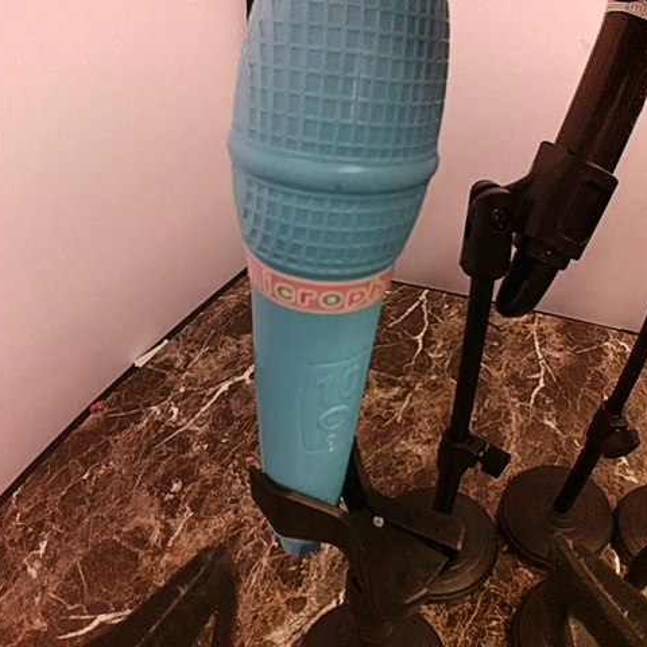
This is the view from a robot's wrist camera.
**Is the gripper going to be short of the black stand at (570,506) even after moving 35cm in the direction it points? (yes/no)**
No.

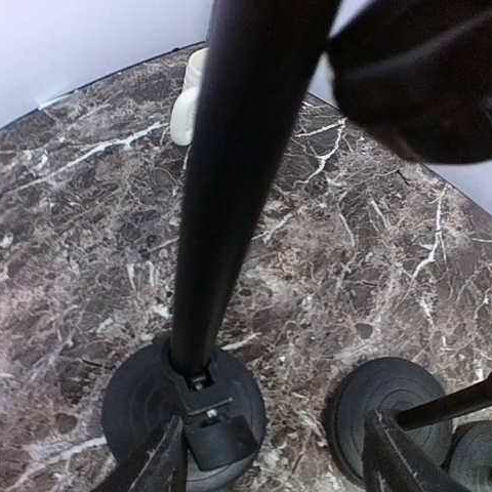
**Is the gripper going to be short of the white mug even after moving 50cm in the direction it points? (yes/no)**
No.

